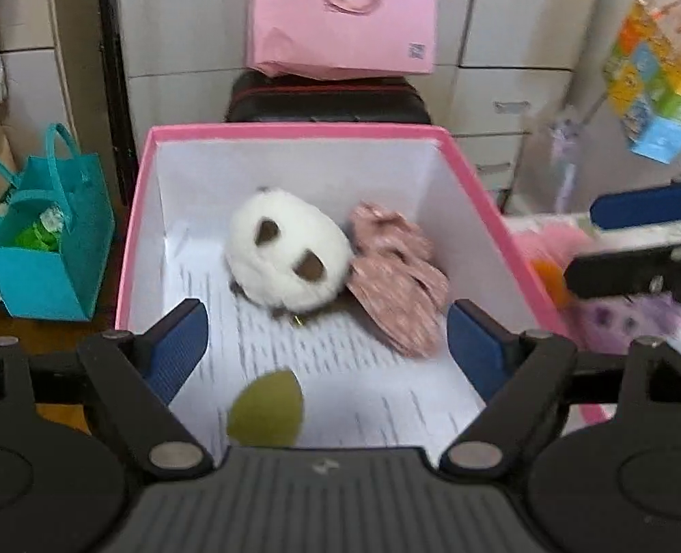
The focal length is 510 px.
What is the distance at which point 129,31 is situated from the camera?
80.0 cm

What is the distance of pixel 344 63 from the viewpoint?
79.1cm

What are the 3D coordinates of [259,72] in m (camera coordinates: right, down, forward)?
(-0.147, -0.368, 0.870)

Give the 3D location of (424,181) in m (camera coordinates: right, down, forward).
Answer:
(0.063, -0.070, 0.372)

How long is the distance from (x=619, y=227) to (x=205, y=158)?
10.10 inches

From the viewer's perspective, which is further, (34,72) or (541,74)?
(541,74)

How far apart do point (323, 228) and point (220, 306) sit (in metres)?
0.092

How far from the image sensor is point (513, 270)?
10.69 inches

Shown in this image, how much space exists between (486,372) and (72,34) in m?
1.142

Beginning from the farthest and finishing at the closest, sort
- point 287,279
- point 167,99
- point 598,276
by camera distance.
point 167,99, point 287,279, point 598,276

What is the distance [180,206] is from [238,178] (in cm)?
4.8

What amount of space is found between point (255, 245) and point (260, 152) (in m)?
0.066

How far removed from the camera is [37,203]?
84.4 cm

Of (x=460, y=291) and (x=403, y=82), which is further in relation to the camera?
(x=403, y=82)

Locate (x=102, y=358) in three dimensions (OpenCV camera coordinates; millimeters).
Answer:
(-45, 17, 90)

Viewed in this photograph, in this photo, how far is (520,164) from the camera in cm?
127.8

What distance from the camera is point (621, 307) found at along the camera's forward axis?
34.5cm

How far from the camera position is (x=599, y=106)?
3.483ft

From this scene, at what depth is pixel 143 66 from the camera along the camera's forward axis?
0.860 m

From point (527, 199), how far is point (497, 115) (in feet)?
0.858

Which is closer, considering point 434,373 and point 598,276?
point 598,276

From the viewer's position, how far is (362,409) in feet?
1.024

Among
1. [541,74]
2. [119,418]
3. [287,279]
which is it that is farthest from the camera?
[541,74]
